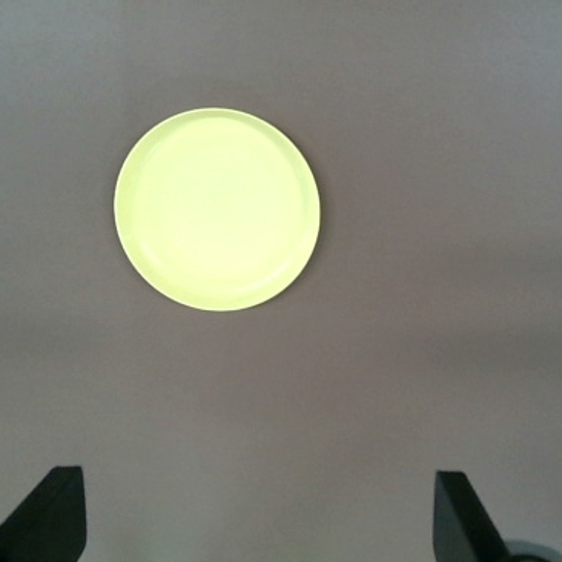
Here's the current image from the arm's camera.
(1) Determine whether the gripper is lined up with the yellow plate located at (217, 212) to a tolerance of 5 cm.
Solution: nope
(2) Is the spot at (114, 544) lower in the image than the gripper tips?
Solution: yep
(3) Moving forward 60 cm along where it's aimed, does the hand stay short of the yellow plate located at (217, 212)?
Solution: nope
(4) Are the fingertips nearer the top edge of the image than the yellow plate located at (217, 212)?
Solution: nope
